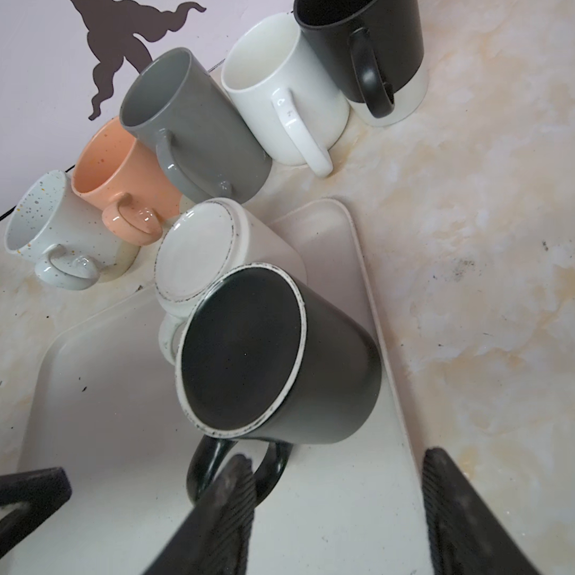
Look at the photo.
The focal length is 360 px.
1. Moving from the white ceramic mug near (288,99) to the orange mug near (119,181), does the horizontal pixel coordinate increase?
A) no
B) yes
A) no
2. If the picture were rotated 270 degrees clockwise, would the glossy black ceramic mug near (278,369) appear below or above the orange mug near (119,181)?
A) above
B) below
A) above
